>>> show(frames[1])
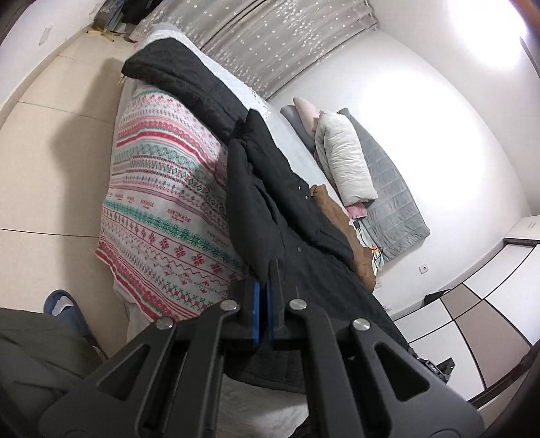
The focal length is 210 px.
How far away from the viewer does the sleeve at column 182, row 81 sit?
About 1.3 feet.
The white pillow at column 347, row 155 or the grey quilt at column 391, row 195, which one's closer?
The closer one is the white pillow.
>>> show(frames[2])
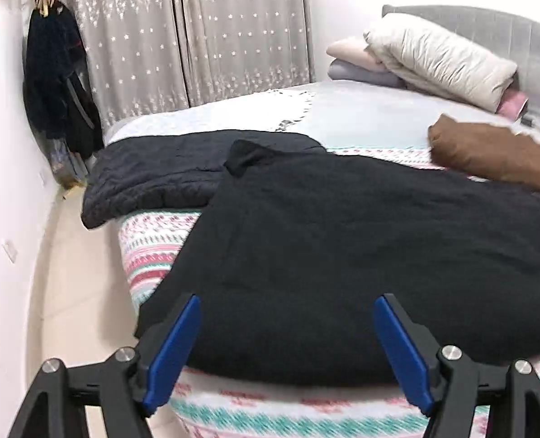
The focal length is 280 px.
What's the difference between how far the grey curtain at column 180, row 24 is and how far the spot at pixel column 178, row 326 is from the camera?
Roughly 5.8 feet farther from the camera.
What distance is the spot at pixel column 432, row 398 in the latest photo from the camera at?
Somewhere near 0.2 feet.
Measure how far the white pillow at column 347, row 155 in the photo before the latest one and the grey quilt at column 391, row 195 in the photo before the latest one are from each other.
Estimated: 2.4 feet.
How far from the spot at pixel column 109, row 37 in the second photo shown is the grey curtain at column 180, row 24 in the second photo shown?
Roughly 2.0 feet.
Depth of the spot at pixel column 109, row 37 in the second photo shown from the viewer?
Estimated at 5.4 feet.
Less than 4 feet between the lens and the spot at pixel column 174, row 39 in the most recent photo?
no
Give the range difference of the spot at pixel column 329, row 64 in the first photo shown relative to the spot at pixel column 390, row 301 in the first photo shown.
The spot at pixel column 329, row 64 in the first photo shown is farther by 1.5 feet.
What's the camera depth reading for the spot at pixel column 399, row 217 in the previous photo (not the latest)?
Estimated at 5.9 feet.
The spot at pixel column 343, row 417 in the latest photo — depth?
Looks like 0.5 feet.
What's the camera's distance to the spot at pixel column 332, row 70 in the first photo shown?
I'd say 7.5 feet.
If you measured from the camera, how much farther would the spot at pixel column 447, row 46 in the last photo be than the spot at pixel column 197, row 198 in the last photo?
About 2.0 feet.
